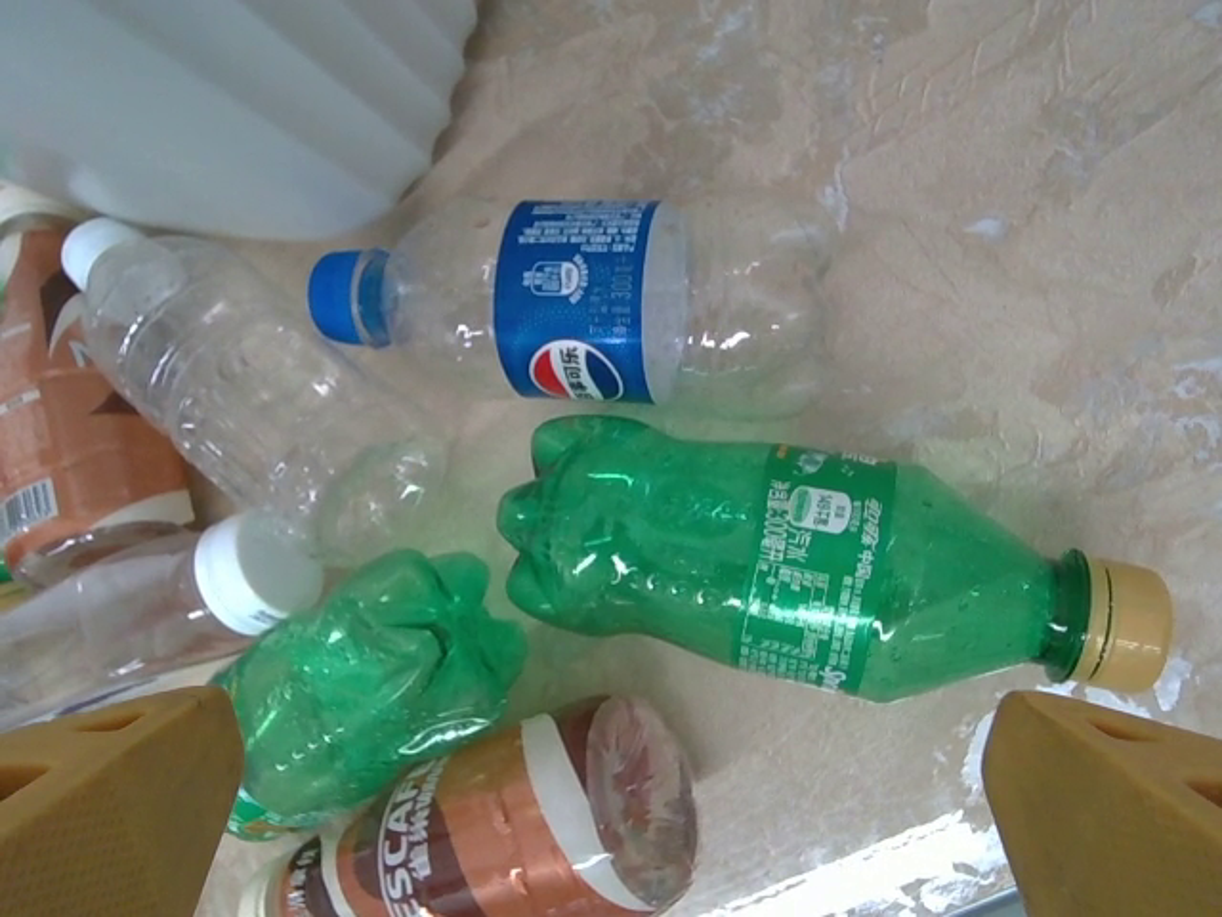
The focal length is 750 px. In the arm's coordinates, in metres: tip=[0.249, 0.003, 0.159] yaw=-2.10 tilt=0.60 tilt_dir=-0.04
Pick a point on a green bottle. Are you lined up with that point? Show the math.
Green bottle: at (846, 574)
Going straight down, the gripper lands at: (729, 617)
Gap right in the picture ~ 0.027 m
Gap up in the picture ~ 0.012 m
Picture right, in the arm's axes = (cos(yaw), sin(yaw)) = (cos(-2.10), sin(-2.10)) = (-0.505, -0.863)
Picture up, in the arm's axes = (-sin(yaw), cos(yaw)) = (0.863, -0.505)
Move = gap right * picture right + gap up * picture up = 0.027 * (-0.505, -0.863) + 0.012 * (0.863, -0.505) = (-0.003, -0.029) m
Goal = tip + move = (0.249, 0.003) + (-0.003, -0.029) = (0.246, -0.026) m
Length of the move = sqrt((-0.003)**2 + (-0.029)**2) = 0.029 m
Lined up (within 0.02 m)? 0.029 >= 0.02, so no
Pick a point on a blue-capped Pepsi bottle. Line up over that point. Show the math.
Blue-capped Pepsi bottle: at (583, 300)
Going straight down, the gripper lands at: (729, 617)
Gap right in the picture ~ -0.038 m
Gap up in the picture ~ 0.079 m
Picture right, in the arm's axes = (cos(yaw), sin(yaw)) = (cos(-2.10), sin(-2.10)) = (-0.505, -0.863)
Picture up, in the arm's axes = (-sin(yaw), cos(yaw)) = (0.863, -0.505)
Move = gap right * picture right + gap up * picture up = -0.038 * (-0.505, -0.863) + 0.079 * (0.863, -0.505) = (0.087, -0.007) m
Goal = tip + move = (0.249, 0.003) + (0.087, -0.007) = (0.336, -0.004) m
Length of the move = sqrt(0.087**2 + (-0.007)**2) = 0.087 m
Lined up to begin with (within 0.02 m)? 0.087 >= 0.02, so no
